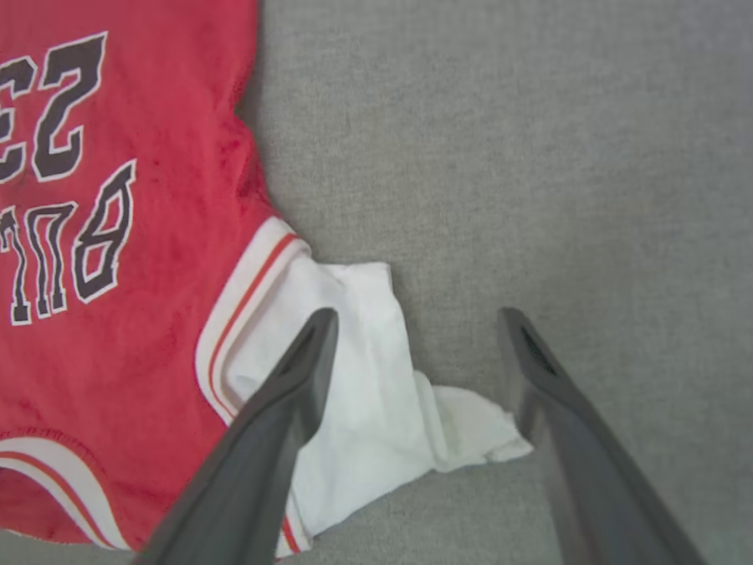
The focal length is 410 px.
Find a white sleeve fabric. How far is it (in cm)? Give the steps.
Position in the image: (407, 428)
Endpoints: (309, 257), (407, 481)
Apparent span = √((407 - 309)² + (481 - 257)²) = 244 px
True span ≈ 10.0 cm
Distance = focal length · true span / apparent span = 410 · 10.0 / 244 = 16.8 cm
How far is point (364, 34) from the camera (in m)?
0.185
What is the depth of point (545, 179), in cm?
16.4
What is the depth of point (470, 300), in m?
0.167
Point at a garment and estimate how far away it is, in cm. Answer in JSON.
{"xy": [91, 248], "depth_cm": 19.8}
